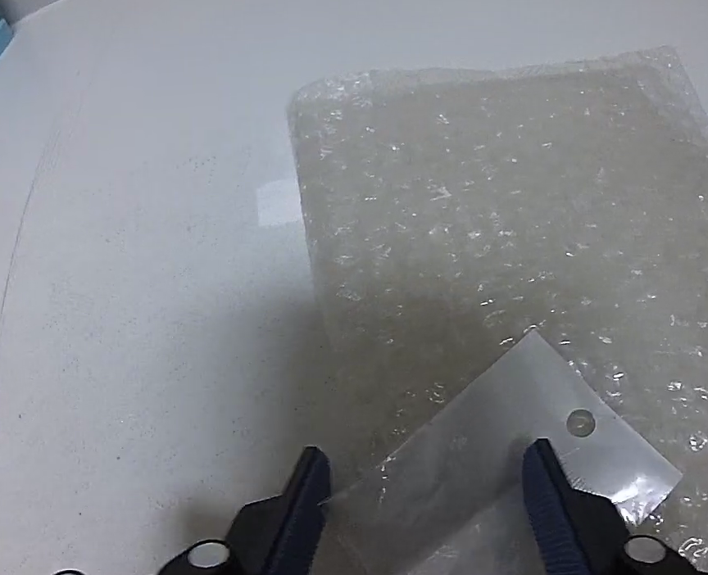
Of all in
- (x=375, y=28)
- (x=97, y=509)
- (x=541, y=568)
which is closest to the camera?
(x=541, y=568)

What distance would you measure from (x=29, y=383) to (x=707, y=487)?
22.1 centimetres

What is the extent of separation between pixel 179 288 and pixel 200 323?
0.055 feet

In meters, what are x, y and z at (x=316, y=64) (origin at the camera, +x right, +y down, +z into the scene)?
(-0.020, -0.105, 0.222)

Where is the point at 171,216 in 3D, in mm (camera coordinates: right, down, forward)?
(-68, -27, 180)

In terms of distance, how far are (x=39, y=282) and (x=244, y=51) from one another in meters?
0.149

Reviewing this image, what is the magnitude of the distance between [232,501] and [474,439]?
2.64 inches

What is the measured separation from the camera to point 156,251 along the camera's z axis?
0.563ft

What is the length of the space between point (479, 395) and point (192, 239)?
4.34 inches

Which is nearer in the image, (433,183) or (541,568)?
(541,568)

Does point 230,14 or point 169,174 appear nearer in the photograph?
point 169,174

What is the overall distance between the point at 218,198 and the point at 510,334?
11.4 centimetres

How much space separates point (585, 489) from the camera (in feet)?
0.363

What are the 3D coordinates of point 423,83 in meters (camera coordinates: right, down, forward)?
(0.028, -0.089, 0.207)

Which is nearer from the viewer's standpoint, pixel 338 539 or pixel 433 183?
pixel 338 539

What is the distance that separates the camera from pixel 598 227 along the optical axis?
159 mm

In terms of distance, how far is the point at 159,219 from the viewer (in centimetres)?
18.0

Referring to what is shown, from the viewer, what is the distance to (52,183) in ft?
0.666

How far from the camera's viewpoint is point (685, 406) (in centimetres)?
12.3

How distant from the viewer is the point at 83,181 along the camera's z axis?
0.654 feet

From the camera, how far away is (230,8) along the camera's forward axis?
270 millimetres

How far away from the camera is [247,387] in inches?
5.57

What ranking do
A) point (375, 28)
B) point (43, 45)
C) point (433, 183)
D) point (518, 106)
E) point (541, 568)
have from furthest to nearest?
point (43, 45) > point (375, 28) > point (518, 106) > point (433, 183) > point (541, 568)
